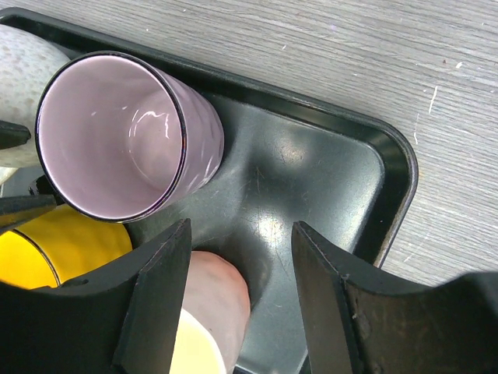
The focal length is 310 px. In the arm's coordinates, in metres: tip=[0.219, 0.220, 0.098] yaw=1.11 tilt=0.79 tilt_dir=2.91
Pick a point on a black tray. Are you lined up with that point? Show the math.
Black tray: pixel (317, 163)
Going straight down, the gripper lands at: (266, 201)
Offset right in the picture ≈ 0.037 m
Offset up in the picture ≈ 0.029 m
Picture right, in the arm's axes = (cos(yaw), sin(yaw)) = (cos(1.11), sin(1.11)) = (0.445, 0.896)
Picture up, in the arm's axes = (-sin(yaw), cos(yaw)) = (-0.896, 0.445)
Move = offset right * picture right + offset up * picture up = 0.037 * (0.445, 0.896) + 0.029 * (-0.896, 0.445) = (-0.010, 0.046) m
New position = tip + move = (0.219, 0.220) + (-0.010, 0.046) = (0.209, 0.266) m
Length of the move = sqrt((-0.010)^2 + 0.046^2) = 0.047 m
Lined up (within 0.02 m)? 0.047 >= 0.02, so no
